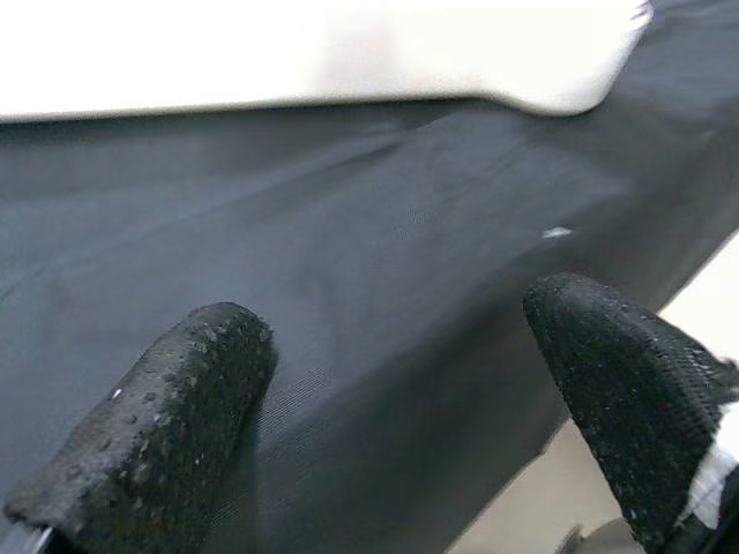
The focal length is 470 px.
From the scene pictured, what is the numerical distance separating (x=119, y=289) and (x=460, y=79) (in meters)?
0.15

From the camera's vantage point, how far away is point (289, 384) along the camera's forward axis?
10.1 centimetres

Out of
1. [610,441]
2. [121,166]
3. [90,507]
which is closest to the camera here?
[90,507]

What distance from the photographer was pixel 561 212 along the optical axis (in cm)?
15.0

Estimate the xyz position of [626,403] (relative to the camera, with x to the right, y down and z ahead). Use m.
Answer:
(0.039, 0.020, 0.072)

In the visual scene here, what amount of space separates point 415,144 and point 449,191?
0.085ft

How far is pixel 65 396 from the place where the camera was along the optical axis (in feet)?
0.31

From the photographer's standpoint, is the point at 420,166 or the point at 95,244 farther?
the point at 420,166

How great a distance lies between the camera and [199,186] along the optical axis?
0.474 ft

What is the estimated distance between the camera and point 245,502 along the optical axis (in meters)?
0.09

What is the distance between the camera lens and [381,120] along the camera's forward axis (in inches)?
6.99

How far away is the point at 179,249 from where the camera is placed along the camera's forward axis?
0.418ft

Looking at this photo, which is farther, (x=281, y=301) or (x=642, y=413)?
(x=281, y=301)

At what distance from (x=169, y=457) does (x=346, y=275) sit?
0.240 feet

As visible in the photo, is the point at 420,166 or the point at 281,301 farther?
the point at 420,166

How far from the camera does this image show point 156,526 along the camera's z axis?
0.06 m

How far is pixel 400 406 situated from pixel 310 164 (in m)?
0.09

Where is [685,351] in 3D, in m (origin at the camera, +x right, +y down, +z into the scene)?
(0.043, 0.011, 0.064)

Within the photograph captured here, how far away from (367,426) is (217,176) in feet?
0.30

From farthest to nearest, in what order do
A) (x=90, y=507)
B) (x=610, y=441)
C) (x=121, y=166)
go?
1. (x=121, y=166)
2. (x=610, y=441)
3. (x=90, y=507)

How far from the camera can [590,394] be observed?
0.267 ft

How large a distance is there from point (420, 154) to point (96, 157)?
0.349ft

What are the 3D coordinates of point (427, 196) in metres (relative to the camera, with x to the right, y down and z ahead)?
(0.018, -0.026, 0.154)
